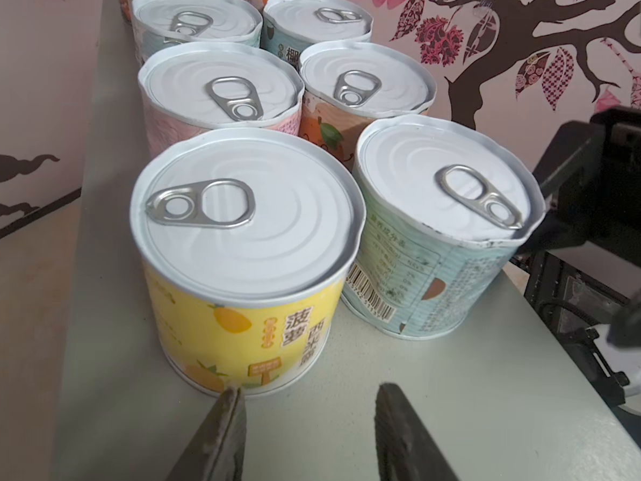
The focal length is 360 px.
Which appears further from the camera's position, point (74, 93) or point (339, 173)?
point (74, 93)

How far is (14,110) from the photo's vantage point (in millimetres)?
509

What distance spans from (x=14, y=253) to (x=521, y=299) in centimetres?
65.8

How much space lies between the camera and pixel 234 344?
110 millimetres

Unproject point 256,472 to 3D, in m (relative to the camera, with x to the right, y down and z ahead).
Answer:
(-0.022, 0.071, 0.127)

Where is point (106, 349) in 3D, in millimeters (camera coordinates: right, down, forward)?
(-83, 38, 140)

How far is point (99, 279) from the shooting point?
157 millimetres

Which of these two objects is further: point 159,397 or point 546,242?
point 546,242

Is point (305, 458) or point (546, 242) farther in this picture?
point (546, 242)

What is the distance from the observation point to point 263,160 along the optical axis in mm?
129

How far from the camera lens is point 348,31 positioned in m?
0.22

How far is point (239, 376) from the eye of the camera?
0.412 ft

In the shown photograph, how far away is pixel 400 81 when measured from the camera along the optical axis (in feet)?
0.62

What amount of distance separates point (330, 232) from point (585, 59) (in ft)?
2.05

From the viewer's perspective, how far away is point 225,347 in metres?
0.11

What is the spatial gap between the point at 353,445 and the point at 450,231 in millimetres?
79

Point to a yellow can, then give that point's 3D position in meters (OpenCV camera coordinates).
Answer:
(244, 259), at (-0.022, 0.004, 0.102)

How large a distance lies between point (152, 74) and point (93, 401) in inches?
4.88
